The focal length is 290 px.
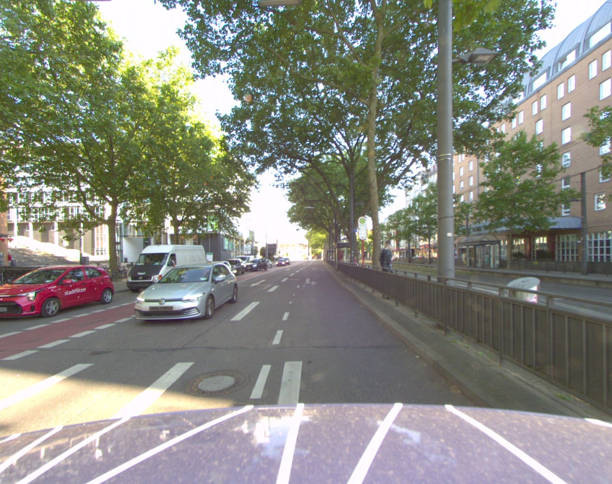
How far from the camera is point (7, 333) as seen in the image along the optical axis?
6.84 m

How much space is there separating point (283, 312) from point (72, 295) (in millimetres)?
6745

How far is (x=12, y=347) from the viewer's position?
18.8 ft

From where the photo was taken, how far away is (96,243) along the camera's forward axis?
61191 mm

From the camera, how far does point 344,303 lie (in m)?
10.1

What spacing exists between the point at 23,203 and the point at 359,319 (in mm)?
27637

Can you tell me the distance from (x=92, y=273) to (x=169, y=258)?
15.4 feet

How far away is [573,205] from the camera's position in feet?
110

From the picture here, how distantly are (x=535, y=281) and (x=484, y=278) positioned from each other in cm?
325

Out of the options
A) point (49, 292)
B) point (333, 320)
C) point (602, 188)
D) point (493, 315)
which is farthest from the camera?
point (602, 188)

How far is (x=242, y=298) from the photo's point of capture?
12.1 meters

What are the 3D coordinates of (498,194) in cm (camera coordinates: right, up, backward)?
(1696, 414, -2618)

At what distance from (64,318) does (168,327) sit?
171 inches

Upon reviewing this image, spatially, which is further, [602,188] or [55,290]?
[602,188]

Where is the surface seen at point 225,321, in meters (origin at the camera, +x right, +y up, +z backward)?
(-2.20, -2.16, -7.72)

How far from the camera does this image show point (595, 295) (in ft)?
39.0

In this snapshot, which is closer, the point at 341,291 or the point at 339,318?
the point at 339,318

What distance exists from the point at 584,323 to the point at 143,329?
316 inches

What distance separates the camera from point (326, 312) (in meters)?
8.47

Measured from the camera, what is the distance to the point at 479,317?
12.6 feet

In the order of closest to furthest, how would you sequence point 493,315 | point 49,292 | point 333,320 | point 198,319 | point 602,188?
point 493,315, point 198,319, point 333,320, point 49,292, point 602,188

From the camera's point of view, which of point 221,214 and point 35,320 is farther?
point 221,214

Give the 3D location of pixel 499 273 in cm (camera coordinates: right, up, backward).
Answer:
(1415, -232, -2138)
